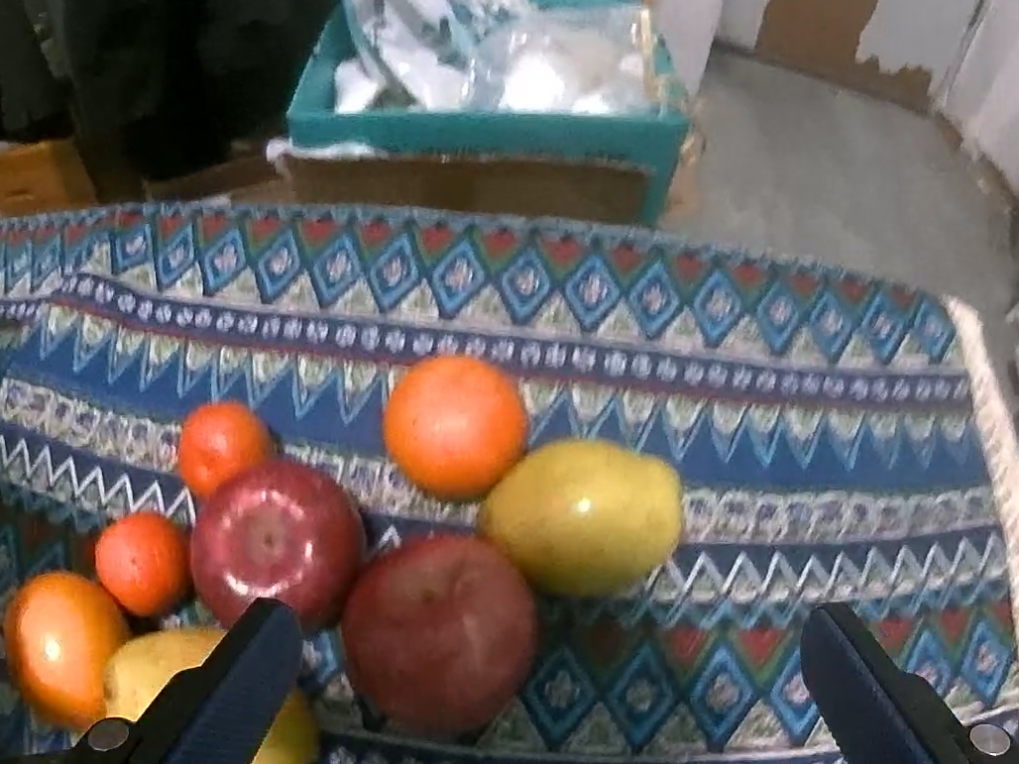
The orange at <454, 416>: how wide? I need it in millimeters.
Approximately 59 millimeters

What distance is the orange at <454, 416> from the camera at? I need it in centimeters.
Approximately 24.2 centimeters

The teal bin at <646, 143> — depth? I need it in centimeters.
Approximately 47.7 centimeters

